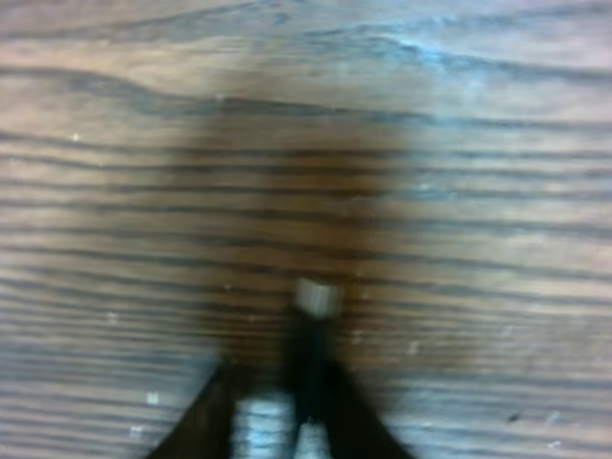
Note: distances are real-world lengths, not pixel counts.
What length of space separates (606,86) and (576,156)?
1.4 cm

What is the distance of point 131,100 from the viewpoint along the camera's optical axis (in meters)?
0.089

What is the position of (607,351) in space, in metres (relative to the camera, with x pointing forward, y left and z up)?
(0.093, -0.066, -0.027)

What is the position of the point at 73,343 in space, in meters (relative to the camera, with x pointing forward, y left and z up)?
(0.101, 0.058, -0.029)

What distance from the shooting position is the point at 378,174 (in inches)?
3.51

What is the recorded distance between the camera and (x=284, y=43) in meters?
0.086

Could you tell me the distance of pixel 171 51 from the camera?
87mm

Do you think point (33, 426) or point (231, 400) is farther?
point (33, 426)

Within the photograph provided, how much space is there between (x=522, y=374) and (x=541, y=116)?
0.057 metres

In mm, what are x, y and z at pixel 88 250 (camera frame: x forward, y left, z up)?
(96, 52, -5)

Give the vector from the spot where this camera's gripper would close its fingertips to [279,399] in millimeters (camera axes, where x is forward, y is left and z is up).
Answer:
(4, 3, -6)

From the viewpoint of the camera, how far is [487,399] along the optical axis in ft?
0.317

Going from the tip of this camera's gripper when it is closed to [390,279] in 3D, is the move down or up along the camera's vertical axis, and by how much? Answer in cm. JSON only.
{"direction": "up", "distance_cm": 2.3}

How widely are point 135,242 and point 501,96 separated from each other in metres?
0.086

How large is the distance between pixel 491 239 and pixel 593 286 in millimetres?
24

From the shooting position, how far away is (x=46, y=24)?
88 mm

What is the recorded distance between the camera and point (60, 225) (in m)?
0.095

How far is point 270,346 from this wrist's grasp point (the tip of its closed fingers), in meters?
0.009

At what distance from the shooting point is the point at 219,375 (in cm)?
7.9

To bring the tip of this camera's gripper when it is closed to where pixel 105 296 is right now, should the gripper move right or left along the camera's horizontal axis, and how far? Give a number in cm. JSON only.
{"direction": "left", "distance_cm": 4.5}

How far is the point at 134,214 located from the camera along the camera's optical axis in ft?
0.308

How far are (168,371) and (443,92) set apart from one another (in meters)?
0.090

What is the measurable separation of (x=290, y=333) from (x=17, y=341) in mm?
70
